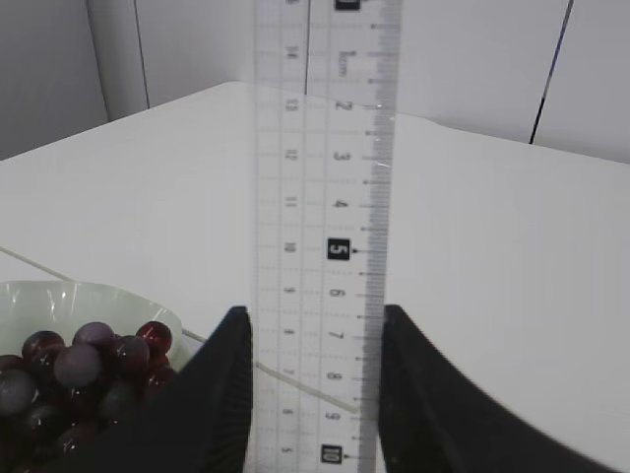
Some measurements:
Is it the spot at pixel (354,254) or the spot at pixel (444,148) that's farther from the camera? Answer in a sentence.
Given the spot at pixel (354,254) and the spot at pixel (444,148), the farther one from the lens is the spot at pixel (444,148).

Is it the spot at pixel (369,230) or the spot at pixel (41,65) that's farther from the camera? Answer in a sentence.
Given the spot at pixel (369,230) and the spot at pixel (41,65), the farther one from the lens is the spot at pixel (41,65).

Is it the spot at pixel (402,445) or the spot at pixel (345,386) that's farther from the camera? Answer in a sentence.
Given the spot at pixel (402,445) and the spot at pixel (345,386), the farther one from the lens is the spot at pixel (345,386).

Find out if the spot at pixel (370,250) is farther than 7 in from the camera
no

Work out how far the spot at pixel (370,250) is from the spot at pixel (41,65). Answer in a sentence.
The straight-line distance between the spot at pixel (370,250) and the spot at pixel (41,65) is 44 in.

